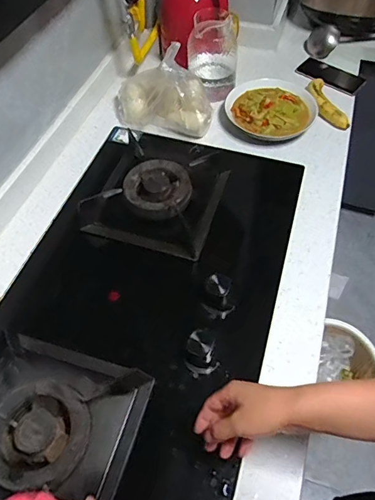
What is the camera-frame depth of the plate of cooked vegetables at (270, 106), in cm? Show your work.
Edge pixels: (224, 110), (318, 110)
Actual span across the view ≈ 21.2 cm
Span in pixels = 318 − 224 = 94 px
Focal length ≈ 440 px
Distance = focal length × actual span / span in pixels = 440 × 21.2 / 94 = 99.2 cm
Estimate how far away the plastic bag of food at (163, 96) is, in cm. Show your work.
Edge pixels: (114, 105), (212, 105)
Actual span across the view ≈ 20.9 cm
Span in pixels = 212 − 114 = 98 px
Distance = focal length × actual span / span in pixels = 440 × 20.9 / 98 = 93.8 cm
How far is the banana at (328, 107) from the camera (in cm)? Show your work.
Edge pixels: (310, 81), (345, 130)
Actual span across the view ≈ 13.9 cm
Span in pixels = √((345 − 310)² + (130 − 81)²) = 60 px
Distance = focal length × actual span / span in pixels = 440 × 13.9 / 60 = 101.9 cm
